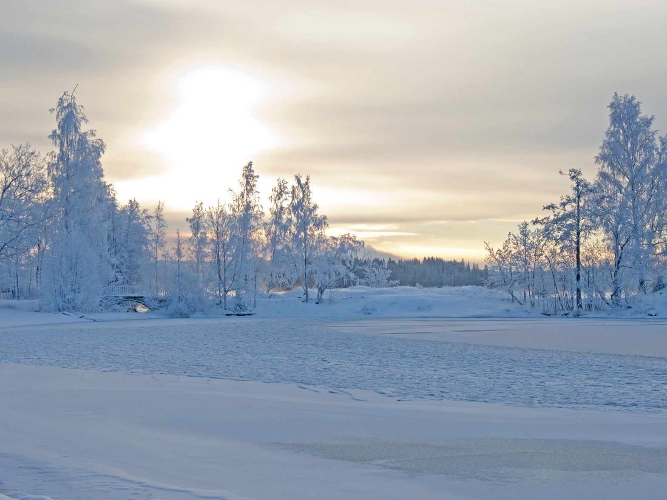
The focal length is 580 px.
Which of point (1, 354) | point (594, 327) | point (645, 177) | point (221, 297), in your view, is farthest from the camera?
point (221, 297)

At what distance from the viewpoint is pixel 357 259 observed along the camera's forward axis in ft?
179

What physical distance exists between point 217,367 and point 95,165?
3022 cm

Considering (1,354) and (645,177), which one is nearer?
(1,354)

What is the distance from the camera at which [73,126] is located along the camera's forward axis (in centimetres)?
3730

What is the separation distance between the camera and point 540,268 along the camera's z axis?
42.4 meters

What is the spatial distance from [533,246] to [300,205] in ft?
58.6

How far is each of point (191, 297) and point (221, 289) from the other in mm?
2120

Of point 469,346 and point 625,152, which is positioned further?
point 625,152

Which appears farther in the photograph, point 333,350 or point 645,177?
point 645,177

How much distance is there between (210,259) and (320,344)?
25.6 m

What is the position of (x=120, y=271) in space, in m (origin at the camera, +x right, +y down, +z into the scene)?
(-17.98, 1.80, 49.55)

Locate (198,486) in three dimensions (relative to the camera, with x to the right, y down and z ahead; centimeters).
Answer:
(-102, 180, 445)

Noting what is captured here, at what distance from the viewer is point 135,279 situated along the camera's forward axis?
52.9 metres

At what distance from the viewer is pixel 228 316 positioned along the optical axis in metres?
37.8

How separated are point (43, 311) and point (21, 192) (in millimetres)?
7306

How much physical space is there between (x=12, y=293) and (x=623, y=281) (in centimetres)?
4813

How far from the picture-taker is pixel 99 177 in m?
38.9

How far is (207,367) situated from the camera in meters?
11.9

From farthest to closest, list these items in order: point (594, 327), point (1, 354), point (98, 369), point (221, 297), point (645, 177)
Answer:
1. point (221, 297)
2. point (645, 177)
3. point (594, 327)
4. point (1, 354)
5. point (98, 369)

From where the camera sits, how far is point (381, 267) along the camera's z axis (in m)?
63.7

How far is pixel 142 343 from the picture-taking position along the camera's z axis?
1789cm

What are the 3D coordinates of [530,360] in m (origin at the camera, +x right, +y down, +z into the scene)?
(4.45, 2.49, 13.03)
